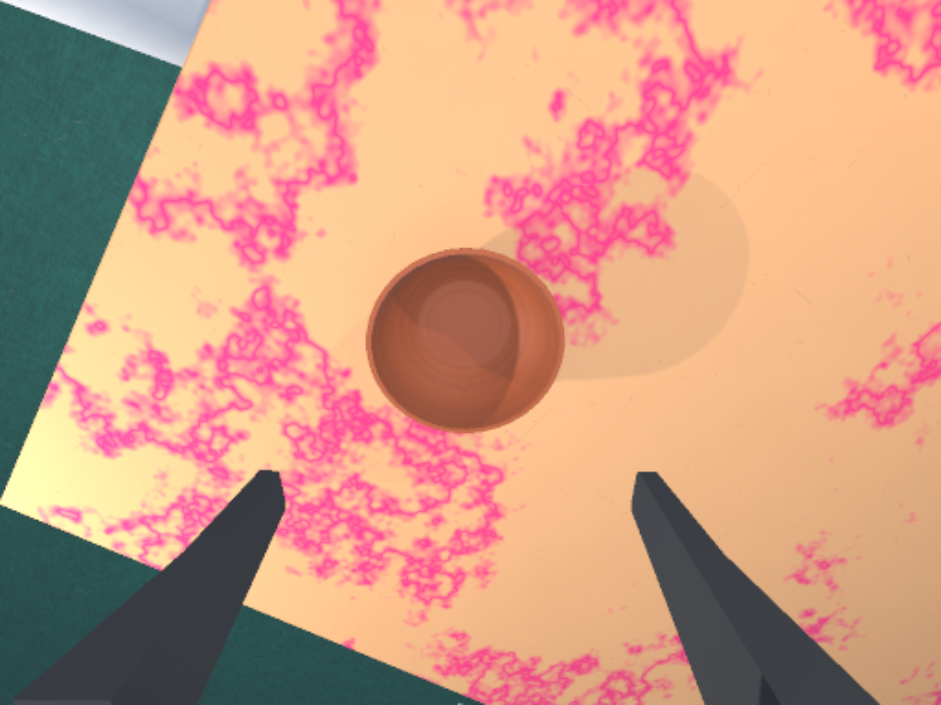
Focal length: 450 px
the surface at (916, 408) offset from gripper (L/R)	right: 0.33 metres
fingertip-to-bowl at (465, 340) distance	0.18 metres
the surface at (691, 465) lateral offset relative to the gripper	right: 0.17 metres
the surface at (390, 649) alignment move from the gripper's centerline	left: 0.07 metres; down: 0.33 metres
the surface at (390, 649) observed depth	0.41 metres
measured depth of the surface at (916, 408)	0.33 metres
